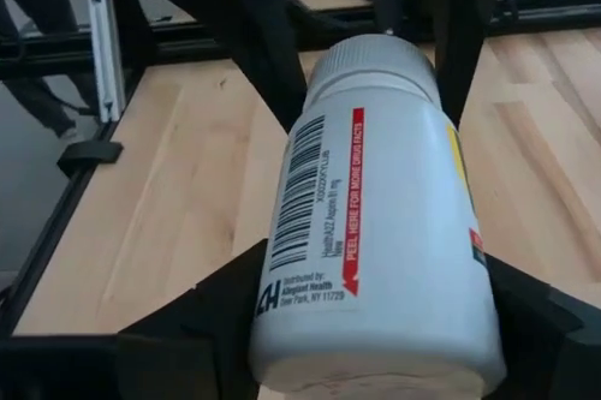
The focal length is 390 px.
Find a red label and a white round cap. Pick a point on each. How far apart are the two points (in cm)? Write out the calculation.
Red label: at (357, 130), depth ≈ 8.9 cm
White round cap: at (370, 53), depth ≈ 11.0 cm
Gap in the image plane ≈ 2.5 cm
Depth gap = 11.0 − 8.9 = 2.1 cm
Straight-line distance = √(gap in the image plane² + depth gap²) = √(2.5² + 2.1²) = 3.3 cm
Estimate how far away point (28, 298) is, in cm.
28.8
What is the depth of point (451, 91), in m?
0.117
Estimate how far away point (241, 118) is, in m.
0.411
